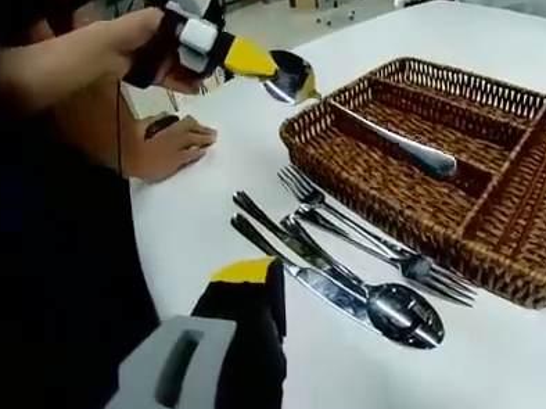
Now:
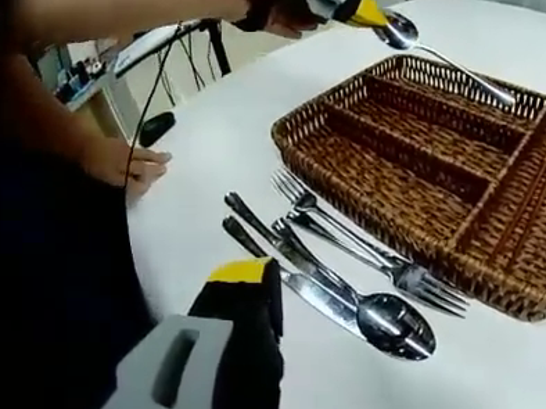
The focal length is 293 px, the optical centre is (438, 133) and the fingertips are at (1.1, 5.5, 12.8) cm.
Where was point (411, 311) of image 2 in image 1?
[420, 301]
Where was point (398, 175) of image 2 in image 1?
[404, 172]
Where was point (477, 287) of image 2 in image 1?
[483, 275]
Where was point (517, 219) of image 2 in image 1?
[520, 211]
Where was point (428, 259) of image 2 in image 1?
[436, 249]
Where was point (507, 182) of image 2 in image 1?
[510, 176]
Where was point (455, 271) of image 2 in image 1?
[462, 259]
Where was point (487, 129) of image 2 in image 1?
[489, 128]
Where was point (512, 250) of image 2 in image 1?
[515, 240]
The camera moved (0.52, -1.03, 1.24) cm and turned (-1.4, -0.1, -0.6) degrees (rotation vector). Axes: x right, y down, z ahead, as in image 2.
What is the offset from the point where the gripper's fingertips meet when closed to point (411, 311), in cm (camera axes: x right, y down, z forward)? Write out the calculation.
Match in image 1: (420, 301)
Lens distortion: too large to triangulate
Estimated depth ≈ 19.6 cm
Right of the camera ≈ -2.1 cm
Down from the camera ≈ 13.8 cm
Offset = (right, down, depth) - fingertips = (-2.1, 13.8, 19.6) - (1.1, 5.5, 12.8) = (-3.2, 8.3, 6.8) cm
Would the fingertips close on that exact spot? no
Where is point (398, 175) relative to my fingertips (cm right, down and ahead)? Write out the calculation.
Match in image 1: (404, 172)
Lens distortion: small
Corrected for the turn = (404, 172) rotated by (1.4, 0.1, 0.6) degrees = (404, 164)
Parallax in y = 164 - 175 = -11 px
Pixels from centre = 164 - 133 = 31 px
Depth = (focal length * move down - pixels from centre * move ahead) / parallax = (293 * (-1.03) - 31 * 1.24) / (-11) = (-301.79 - 38.44) / (-11) = -340.23 / (-11) = 30.9 cm
Right of the camera = (x - centre x) * depth / focal length = (398 - 438) * 30.9 / 293 = -4.2 cm
Down from the camera = (y - centre y) * depth / focal length = (175 - 133) * 30.9 / 293 = 4.4 cm
Offset = (right, down, depth) - fingertips = (-4.2, 4.4, 30.9) - (1.1, 5.5, 12.8) = (-5.3, -1.1, 18.1) cm
Would the fingertips close on that exact spot? no
